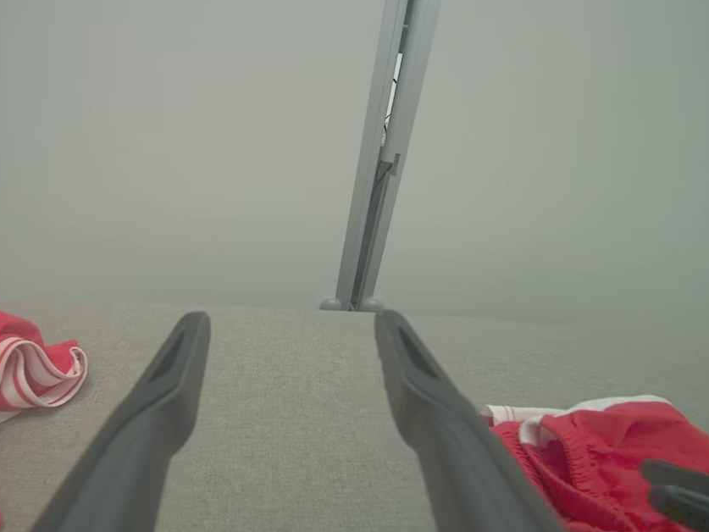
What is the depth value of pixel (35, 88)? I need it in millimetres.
Somewhere near 536mm.
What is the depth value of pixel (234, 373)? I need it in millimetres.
Somewhere near 324mm.
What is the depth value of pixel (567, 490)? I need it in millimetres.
Somewhere near 231mm.
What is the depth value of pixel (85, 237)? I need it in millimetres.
Somewhere near 630mm.
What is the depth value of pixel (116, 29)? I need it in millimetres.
Somewhere near 533mm.
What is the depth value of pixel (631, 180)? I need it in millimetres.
Somewhere near 773mm.
